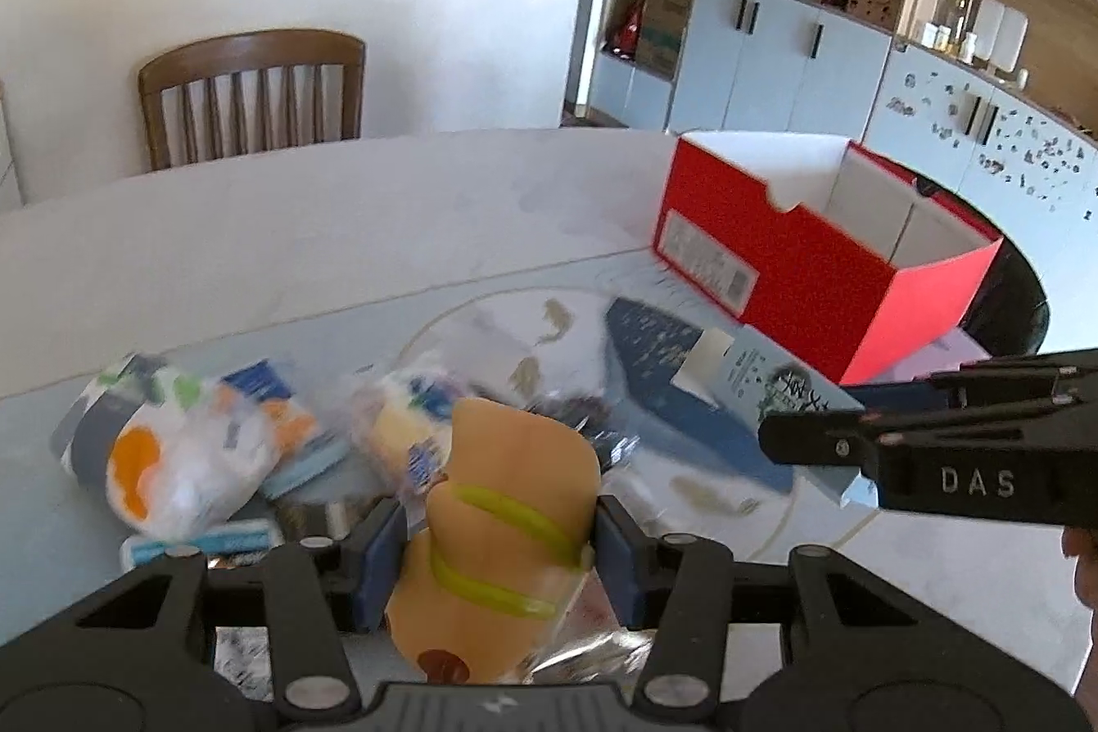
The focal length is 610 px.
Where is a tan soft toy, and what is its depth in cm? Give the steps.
Pixel: (513, 467)
Endpoints: (425, 528), (581, 581)
Span in pixels = sqrt((581 - 425)^2 + (581 - 528)^2) = 165 px
Actual span: about 3.9 cm
Depth = focal length * actual span / span in pixels = 610 * 3.9 / 165 = 14.4 cm
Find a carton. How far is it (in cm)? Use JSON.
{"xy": [775, 377], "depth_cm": 20.5}
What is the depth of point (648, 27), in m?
2.595
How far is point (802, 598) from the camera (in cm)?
7.8
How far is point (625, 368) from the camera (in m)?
0.387
